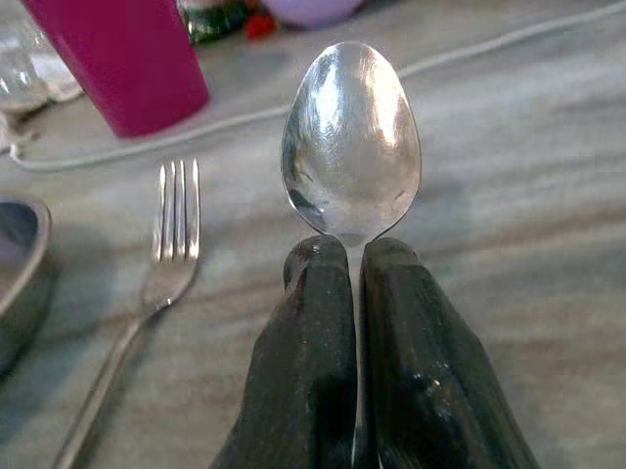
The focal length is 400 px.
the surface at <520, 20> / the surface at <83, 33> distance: 11.1 inches
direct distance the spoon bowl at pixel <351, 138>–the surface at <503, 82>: 5.3 inches
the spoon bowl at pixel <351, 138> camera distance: 4.7 inches
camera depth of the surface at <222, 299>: 5.5 inches
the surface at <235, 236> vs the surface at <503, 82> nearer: The surface at <235, 236>
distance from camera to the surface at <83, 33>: 9.7 inches
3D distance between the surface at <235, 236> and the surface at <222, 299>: 1.3 inches
